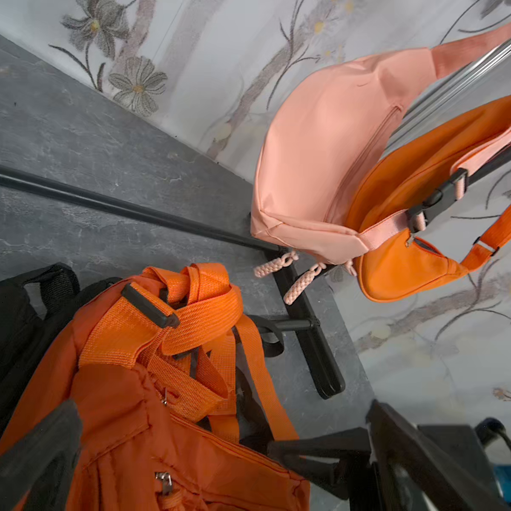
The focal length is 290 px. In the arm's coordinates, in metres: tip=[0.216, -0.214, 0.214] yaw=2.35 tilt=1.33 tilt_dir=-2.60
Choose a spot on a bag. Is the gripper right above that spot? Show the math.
Bag: pixel (139, 359)
Going straight down, the gripper lands at: (102, 458)
Gap right in the image: about 0.012 m
Gap up in the image: about 0.055 m
Image right, in the arm's axes = (cos(yaw), sin(yaw)) = (cos(2.35), sin(2.35)) = (-0.703, 0.711)
Image up, in the arm's axes = (-sin(yaw), cos(yaw)) = (-0.711, -0.703)
Move = gap right * image right + gap up * image up = 0.012 * (-0.703, 0.711) + 0.055 * (-0.711, -0.703) = (-0.048, -0.030) m
Goal = tip + move = (0.216, -0.214) + (-0.048, -0.030) = (0.168, -0.244) m
Length of the move = sqrt((-0.048)^2 + (-0.030)^2) = 0.057 m
Lined up (within 0.02 m)? 0.057 >= 0.02, so no
